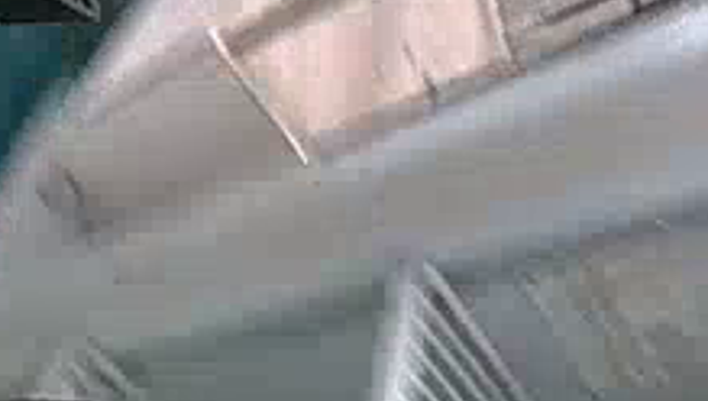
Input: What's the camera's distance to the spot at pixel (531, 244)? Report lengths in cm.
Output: I'd say 38.5 cm.
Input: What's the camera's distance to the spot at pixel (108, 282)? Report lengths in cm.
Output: I'd say 48.0 cm.
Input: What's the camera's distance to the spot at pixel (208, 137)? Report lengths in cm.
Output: I'd say 141.4 cm.
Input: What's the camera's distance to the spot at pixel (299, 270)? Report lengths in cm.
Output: I'd say 43.5 cm.
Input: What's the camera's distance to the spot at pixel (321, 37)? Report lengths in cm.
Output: I'd say 164.1 cm.
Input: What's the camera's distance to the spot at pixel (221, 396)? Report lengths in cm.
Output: I'd say 55.4 cm.
